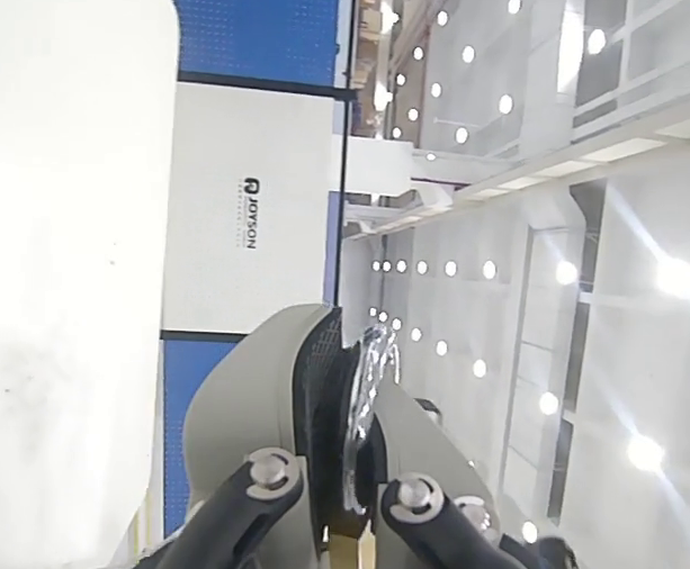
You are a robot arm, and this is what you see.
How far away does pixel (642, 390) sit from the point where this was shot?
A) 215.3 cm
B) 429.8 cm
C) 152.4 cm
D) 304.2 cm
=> B) 429.8 cm
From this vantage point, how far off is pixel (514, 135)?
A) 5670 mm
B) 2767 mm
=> A) 5670 mm
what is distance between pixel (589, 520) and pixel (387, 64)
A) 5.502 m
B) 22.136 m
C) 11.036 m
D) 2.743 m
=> A) 5.502 m
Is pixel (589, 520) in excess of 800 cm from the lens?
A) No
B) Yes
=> A) No
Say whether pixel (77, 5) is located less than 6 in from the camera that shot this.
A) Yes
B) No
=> B) No
